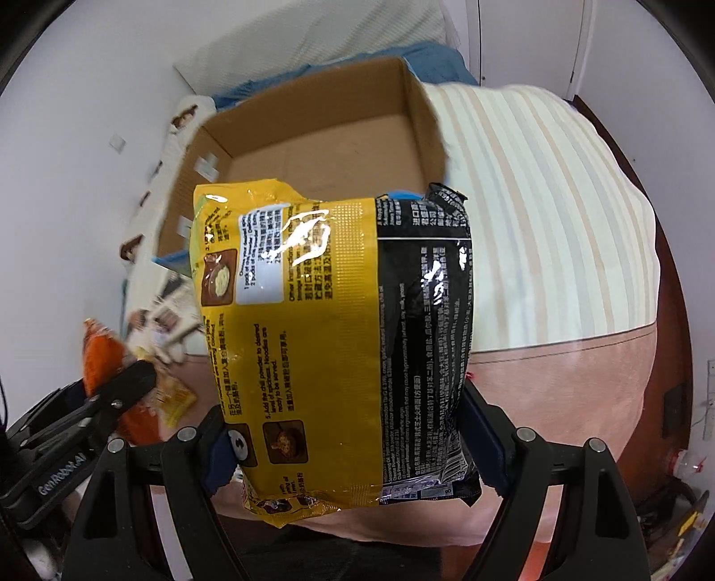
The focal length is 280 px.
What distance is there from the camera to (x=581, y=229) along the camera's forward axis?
0.716 ft

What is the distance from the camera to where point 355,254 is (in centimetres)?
7.8

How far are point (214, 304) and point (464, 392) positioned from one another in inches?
3.50

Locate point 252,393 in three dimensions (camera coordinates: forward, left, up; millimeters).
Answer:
(78, 31, -28)

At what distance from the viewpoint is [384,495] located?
0.302ft

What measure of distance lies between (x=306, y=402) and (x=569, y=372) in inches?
10.39

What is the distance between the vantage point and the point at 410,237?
0.080 m

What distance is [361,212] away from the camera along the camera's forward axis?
0.259 ft

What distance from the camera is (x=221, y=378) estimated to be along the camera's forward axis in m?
0.077

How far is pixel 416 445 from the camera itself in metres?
0.088

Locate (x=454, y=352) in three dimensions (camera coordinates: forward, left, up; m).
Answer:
(0.086, -0.033, -0.016)

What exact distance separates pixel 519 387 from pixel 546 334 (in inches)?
2.33

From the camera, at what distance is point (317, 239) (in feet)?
0.254

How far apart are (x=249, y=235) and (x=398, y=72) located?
35.0cm

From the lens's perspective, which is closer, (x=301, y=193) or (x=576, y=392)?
(x=576, y=392)

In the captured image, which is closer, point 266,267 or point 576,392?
point 266,267

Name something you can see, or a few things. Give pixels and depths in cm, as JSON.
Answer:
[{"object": "yellow-and-black noodle pack", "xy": [335, 352], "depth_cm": 8.0}]

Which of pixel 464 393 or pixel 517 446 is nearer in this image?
pixel 517 446
